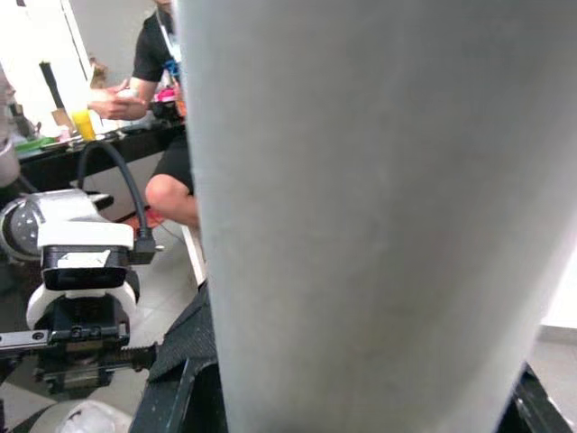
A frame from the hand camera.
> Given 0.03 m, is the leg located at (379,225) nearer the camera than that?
No.
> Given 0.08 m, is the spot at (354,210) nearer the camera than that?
Yes.
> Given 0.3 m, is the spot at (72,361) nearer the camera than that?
Yes.
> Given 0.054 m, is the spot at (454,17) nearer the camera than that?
Yes.
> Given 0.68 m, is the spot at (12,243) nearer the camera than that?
Yes.
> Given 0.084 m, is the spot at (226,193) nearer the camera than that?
Yes.
